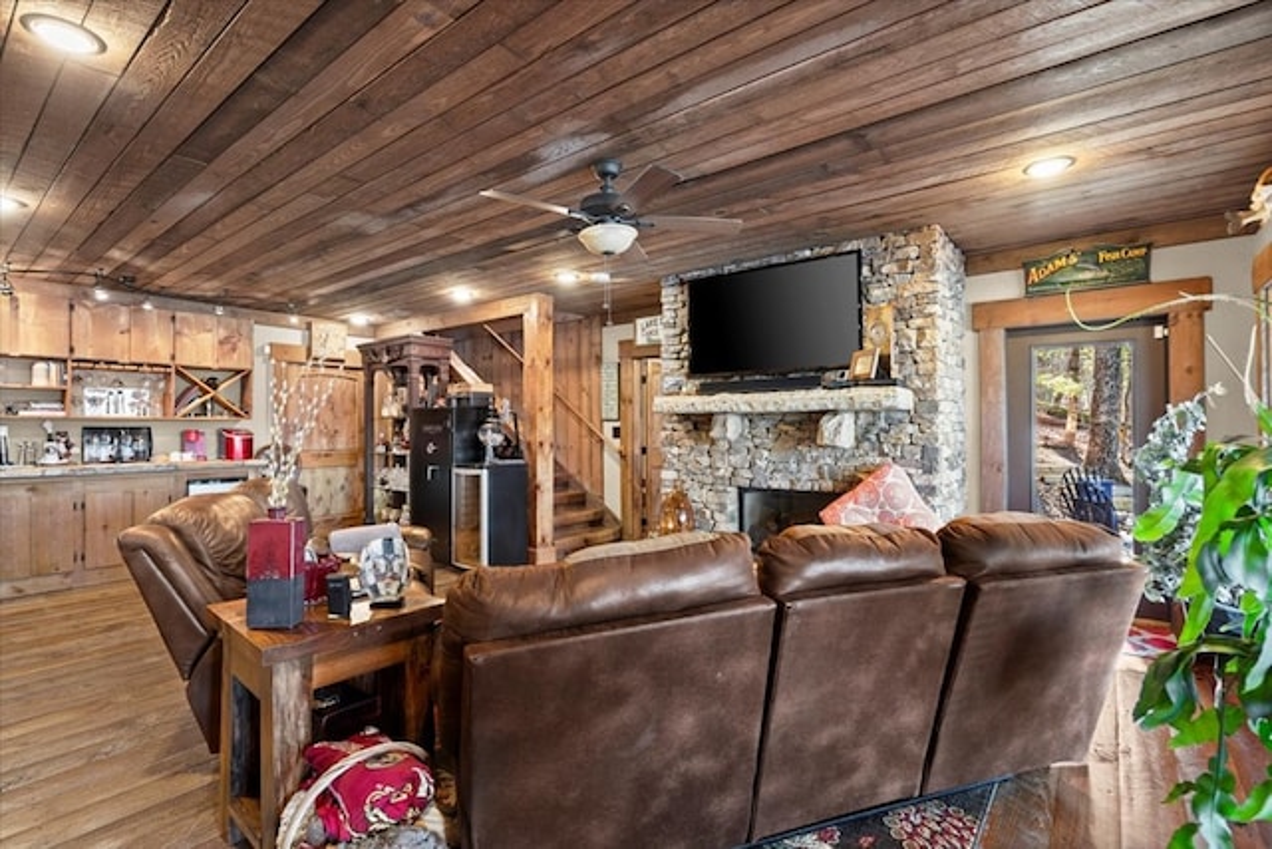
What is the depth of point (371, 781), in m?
1.683
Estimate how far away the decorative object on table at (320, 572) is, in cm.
210.5
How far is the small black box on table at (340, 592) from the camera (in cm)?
193.6
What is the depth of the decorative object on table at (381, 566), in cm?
203.5
